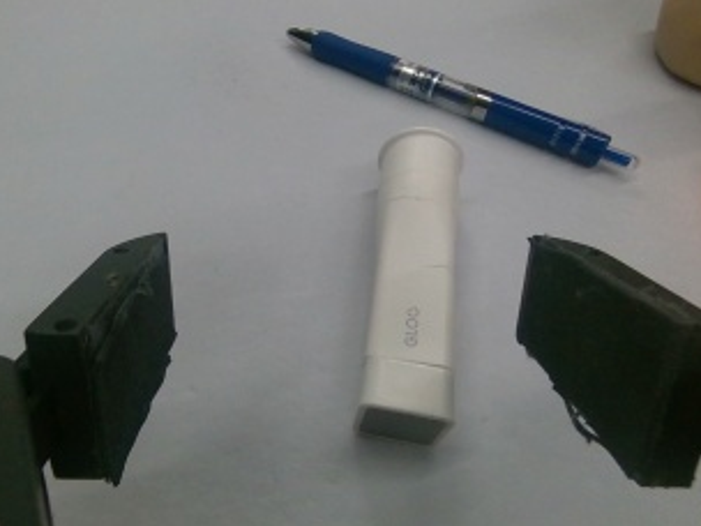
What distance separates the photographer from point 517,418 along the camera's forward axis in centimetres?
12.9

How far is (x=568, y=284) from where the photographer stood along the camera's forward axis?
87 millimetres

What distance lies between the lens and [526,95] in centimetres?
21.7

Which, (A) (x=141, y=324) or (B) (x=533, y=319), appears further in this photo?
(B) (x=533, y=319)

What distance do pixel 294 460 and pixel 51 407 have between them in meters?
0.07

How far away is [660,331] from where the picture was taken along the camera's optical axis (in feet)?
0.23

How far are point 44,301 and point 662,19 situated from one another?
269 mm

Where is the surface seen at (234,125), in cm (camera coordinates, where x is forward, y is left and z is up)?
(19.0, 4.6, 5.3)

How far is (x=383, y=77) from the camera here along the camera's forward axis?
209 mm

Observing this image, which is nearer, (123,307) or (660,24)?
(123,307)

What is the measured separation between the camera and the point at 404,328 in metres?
0.12

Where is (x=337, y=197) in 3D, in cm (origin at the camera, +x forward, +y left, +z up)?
(17.1, 0.5, 2.2)

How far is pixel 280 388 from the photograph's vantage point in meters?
0.13

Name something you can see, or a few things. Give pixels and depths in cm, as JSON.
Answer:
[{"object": "white tube", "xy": [411, 287], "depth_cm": 12.5}]

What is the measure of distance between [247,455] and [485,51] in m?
0.21

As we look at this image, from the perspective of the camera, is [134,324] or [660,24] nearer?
[134,324]

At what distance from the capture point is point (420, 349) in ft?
0.38

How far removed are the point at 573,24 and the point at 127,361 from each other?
0.27 metres
